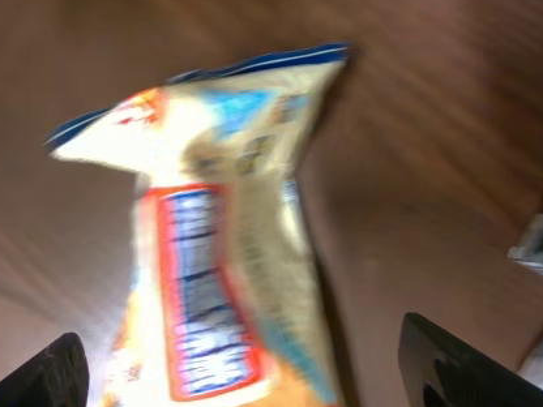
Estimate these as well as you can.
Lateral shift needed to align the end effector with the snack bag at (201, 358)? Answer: For the snack bag at (201, 358): 10 millimeters left.
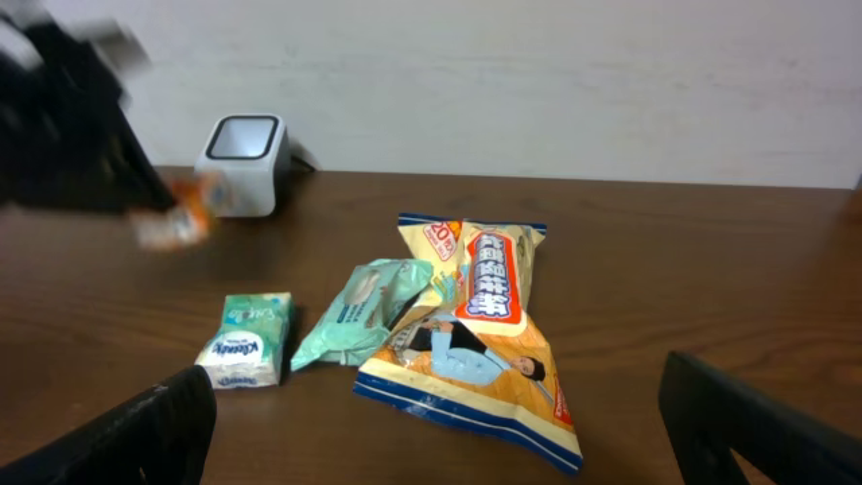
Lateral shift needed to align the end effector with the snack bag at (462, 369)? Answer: For the snack bag at (462, 369): 21 millimeters right.
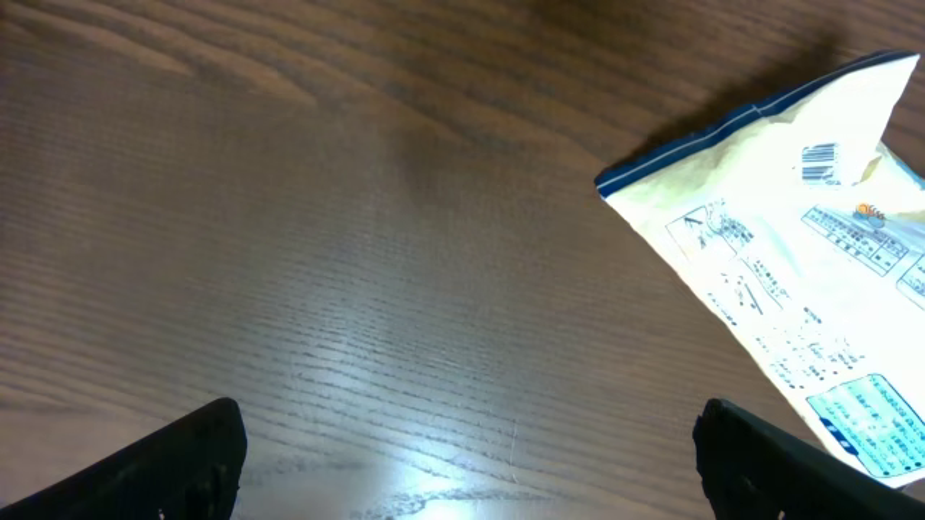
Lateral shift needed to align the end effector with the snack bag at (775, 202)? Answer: For the snack bag at (775, 202): 161 millimeters right.
